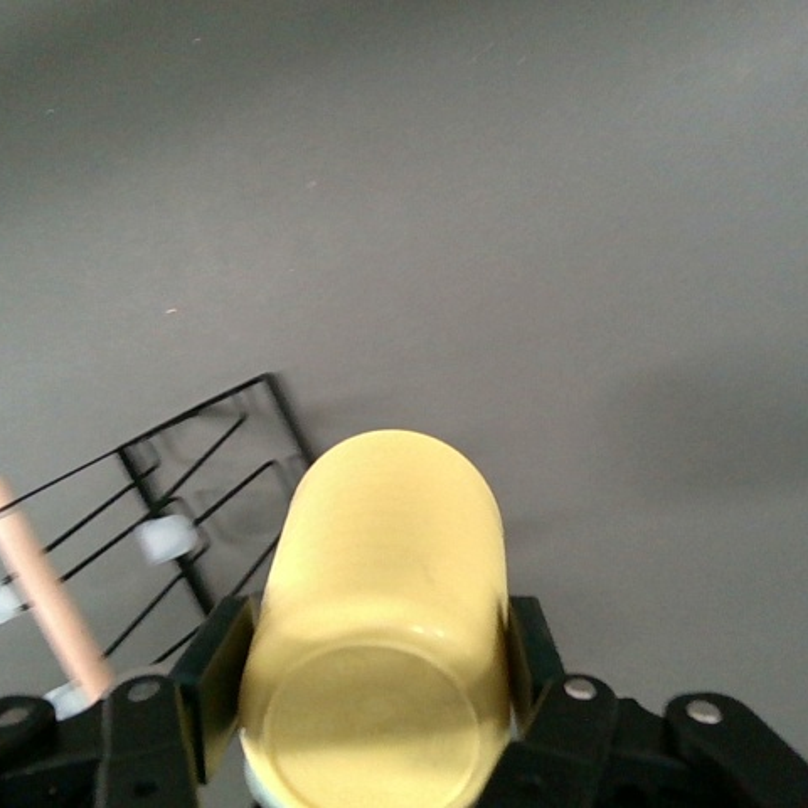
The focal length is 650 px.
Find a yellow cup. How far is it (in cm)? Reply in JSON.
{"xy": [376, 689], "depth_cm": 12.9}
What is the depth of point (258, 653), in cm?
13.4
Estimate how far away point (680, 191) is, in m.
0.361
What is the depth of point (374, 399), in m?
0.425
